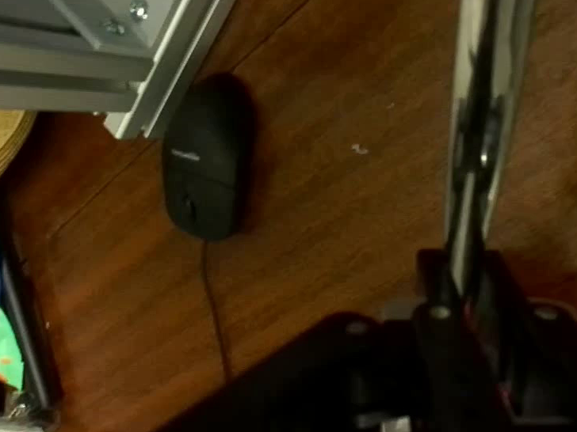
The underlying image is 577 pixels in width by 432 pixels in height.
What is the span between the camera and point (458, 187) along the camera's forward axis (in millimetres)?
149

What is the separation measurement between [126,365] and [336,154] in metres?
0.25

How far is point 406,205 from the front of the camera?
12.69 inches

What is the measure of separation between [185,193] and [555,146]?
0.721ft

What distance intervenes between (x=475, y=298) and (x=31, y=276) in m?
0.45

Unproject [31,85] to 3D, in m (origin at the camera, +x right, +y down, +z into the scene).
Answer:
(-0.127, -0.065, 0.308)

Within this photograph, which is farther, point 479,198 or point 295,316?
point 295,316

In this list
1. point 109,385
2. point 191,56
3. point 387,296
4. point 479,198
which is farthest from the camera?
point 109,385

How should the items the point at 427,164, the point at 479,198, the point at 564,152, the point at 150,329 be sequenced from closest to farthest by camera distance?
the point at 479,198 < the point at 564,152 < the point at 427,164 < the point at 150,329

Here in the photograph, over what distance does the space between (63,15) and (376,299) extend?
9.19 inches

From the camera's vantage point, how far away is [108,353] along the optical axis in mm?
480

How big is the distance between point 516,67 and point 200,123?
9.90 inches

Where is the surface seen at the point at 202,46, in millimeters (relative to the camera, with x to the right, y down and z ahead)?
(-52, -105, 371)

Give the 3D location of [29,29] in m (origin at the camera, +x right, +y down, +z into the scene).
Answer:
(-0.125, -0.091, 0.301)

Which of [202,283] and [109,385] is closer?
[202,283]

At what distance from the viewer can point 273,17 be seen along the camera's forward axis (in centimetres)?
35.3

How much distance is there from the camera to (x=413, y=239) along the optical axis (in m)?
0.32

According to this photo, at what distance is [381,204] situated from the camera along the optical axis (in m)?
0.33

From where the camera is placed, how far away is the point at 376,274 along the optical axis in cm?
33.8

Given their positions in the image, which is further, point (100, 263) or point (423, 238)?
point (100, 263)

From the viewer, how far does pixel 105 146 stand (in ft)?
1.46

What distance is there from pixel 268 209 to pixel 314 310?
7.1cm

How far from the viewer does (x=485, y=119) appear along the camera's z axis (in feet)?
0.45
